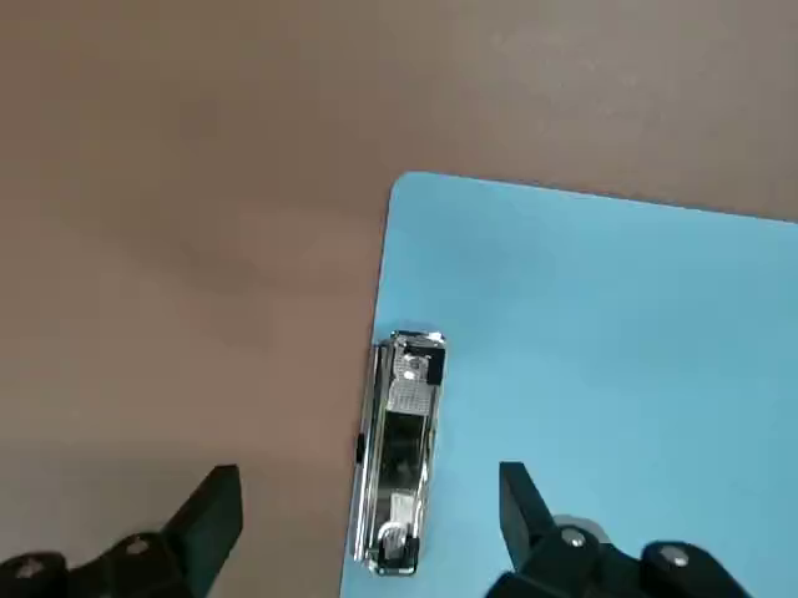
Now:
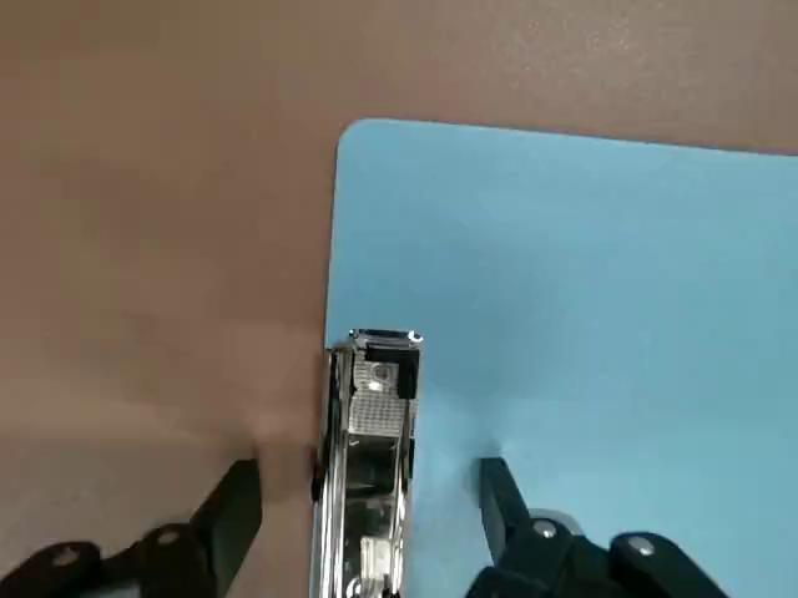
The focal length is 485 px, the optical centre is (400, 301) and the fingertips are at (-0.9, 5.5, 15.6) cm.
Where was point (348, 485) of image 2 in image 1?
[384, 452]
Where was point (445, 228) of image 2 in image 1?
[474, 259]
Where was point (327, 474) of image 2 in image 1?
[368, 442]
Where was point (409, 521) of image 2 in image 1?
[430, 484]
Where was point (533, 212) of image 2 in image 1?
[548, 250]
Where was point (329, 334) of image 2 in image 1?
[376, 335]
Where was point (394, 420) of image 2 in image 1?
[423, 402]
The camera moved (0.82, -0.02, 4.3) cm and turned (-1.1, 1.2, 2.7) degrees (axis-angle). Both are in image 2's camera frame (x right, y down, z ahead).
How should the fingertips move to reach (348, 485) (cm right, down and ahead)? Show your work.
Same point in image 1: (384, 452)
Lens distortion: small
With the camera's turn undone = (384, 452) rotated by (1.1, -1.2, -2.7) degrees = (381, 443)
Disparity in y = 443 - 485 = -42 px
Pixels from centre = 443 - 301 = 142 px
Depth = (focal length * move down - pixels from centre * move ahead) / disparity = (485 * (-0.02) - 142 * 4.3) / (-42) = (-9.7 - 610.6) / (-42) = -620.3 / (-42) = 14.8 cm
Right of the camera = (x - centre x) * depth / focal length = (348 - 400) * 14.8 / 485 = -1.6 cm
Down from the camera = (y - centre y) * depth / focal length = (485 - 301) * 14.8 / 485 = 5.6 cm
Offset = (right, down, depth) - fingertips = (-1.6, 5.6, 14.8) - (-0.9, 5.5, 15.6) = (-0.7, 0.1, -0.8) cm
If I closed now, would that point be between the fingertips? yes
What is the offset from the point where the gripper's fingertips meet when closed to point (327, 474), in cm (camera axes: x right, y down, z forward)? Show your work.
Same point in image 1: (368, 442)
Lens distortion: small
With the camera's turn undone = (368, 442) rotated by (1.1, -1.2, -2.7) degrees = (364, 434)
Disparity in y = 434 - 474 = -40 px
Pixels from centre = 434 - 301 = 133 px
Depth = (focal length * move down - pixels from centre * move ahead) / disparity = (485 * (-0.02) - 133 * 4.3) / (-40) = (-9.7 - 571.9) / (-40) = -581.6 / (-40) = 14.5 cm
Right of the camera = (x - centre x) * depth / focal length = (327 - 400) * 14.5 / 485 = -2.2 cm
Down from the camera = (y - centre y) * depth / focal length = (474 - 301) * 14.5 / 485 = 5.2 cm
Offset = (right, down, depth) - fingertips = (-2.2, 5.2, 14.5) - (-0.9, 5.5, 15.6) = (-1.3, -0.3, -1.1) cm
If I closed now, would that point be between the fingertips? yes
